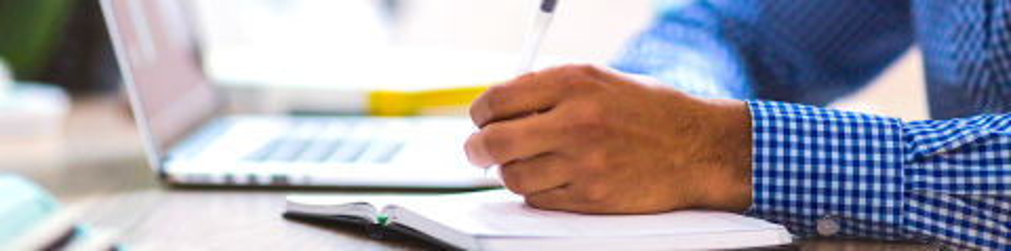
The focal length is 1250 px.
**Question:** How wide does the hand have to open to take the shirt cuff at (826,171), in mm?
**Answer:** 73

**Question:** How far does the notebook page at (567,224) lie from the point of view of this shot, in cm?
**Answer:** 50.5

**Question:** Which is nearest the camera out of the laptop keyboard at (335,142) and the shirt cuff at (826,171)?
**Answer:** shirt cuff

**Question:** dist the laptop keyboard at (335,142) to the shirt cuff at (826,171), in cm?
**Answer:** 31.2

